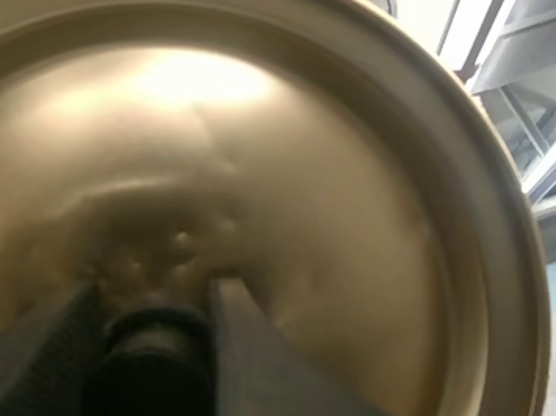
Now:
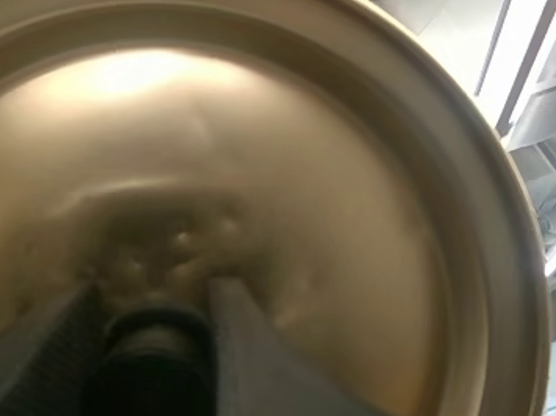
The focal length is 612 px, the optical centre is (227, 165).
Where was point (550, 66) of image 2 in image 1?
[518, 8]
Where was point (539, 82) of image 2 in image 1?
[507, 24]
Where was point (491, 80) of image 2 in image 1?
[459, 21]
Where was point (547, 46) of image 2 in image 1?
out of view
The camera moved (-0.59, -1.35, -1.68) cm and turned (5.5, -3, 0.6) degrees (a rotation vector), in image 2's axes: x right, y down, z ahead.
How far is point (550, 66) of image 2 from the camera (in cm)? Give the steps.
In image 1: (518, 8)
Lens distortion: small
Without the rotation = (518, 8) rotated by (-5.5, 3, -0.6) degrees = (551, 63)
Disparity in y = 63 - 66 = -3 px, too small to triangulate
Depth ≈ 237.9 cm
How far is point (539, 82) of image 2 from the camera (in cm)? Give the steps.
In image 1: (507, 24)
Lens distortion: small
Without the rotation = (507, 24) rotated by (-5.5, 3, -0.6) degrees = (540, 79)
Disparity in y = 79 - 82 = -3 px, too small to triangulate
Depth ≈ 245.7 cm
